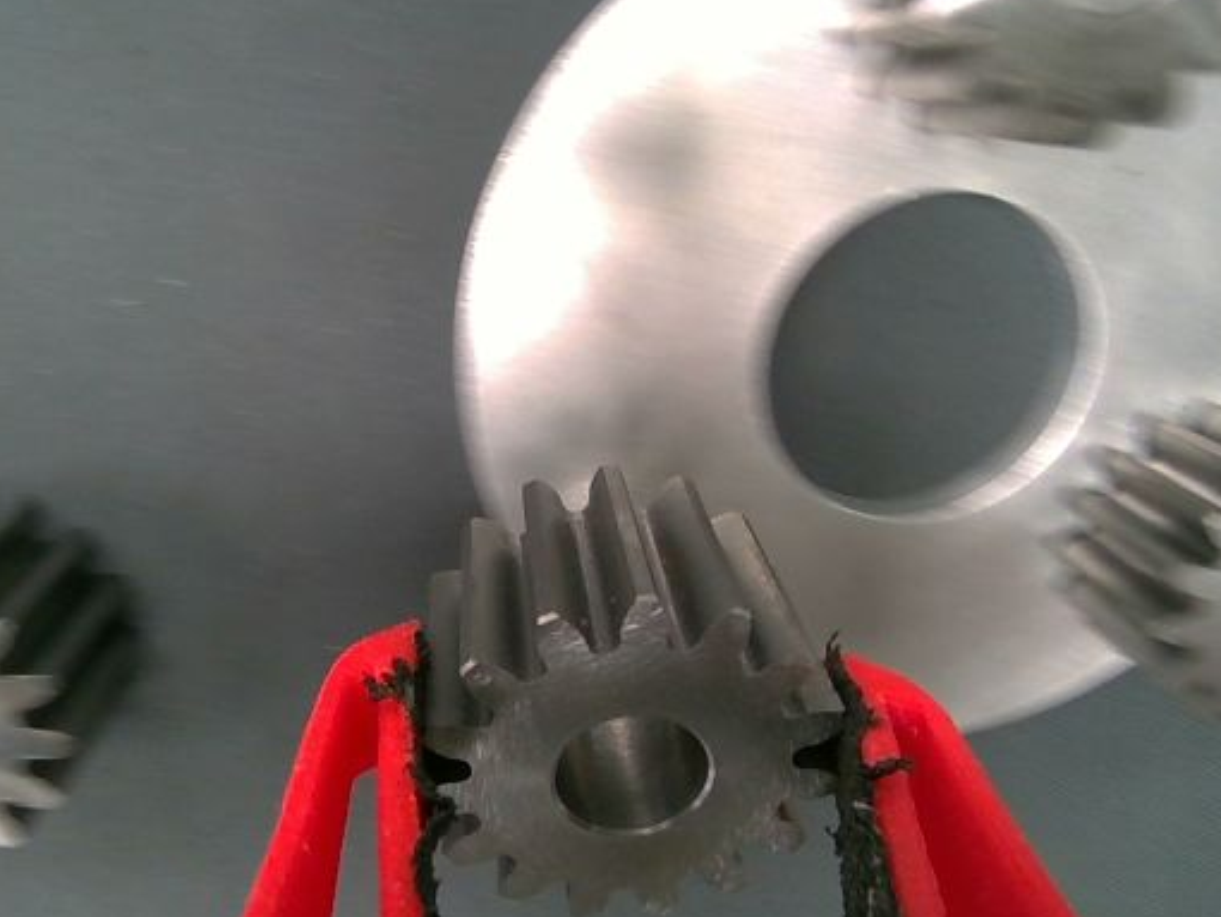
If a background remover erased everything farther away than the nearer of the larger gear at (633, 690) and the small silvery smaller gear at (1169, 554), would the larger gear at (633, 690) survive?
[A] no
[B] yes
[B]

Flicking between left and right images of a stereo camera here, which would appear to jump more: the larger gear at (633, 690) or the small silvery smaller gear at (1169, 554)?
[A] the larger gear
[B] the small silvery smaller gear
[A]

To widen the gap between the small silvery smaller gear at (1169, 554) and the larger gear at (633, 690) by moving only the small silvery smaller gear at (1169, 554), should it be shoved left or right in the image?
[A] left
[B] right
[B]

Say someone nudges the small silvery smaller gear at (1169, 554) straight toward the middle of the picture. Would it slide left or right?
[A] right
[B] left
[B]

